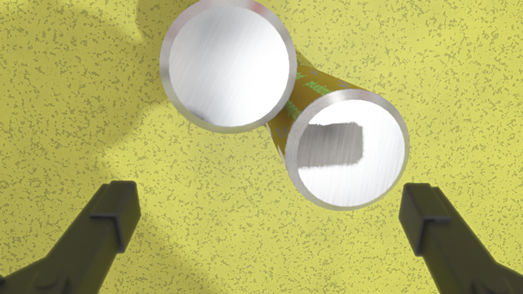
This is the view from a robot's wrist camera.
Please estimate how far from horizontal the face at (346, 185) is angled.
around 0 degrees
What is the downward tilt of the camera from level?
around 74 degrees
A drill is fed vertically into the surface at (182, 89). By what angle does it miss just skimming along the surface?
around 90 degrees
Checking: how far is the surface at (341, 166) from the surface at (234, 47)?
around 6.4 cm
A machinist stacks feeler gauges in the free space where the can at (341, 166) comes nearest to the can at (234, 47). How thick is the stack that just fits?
around 0.7 cm
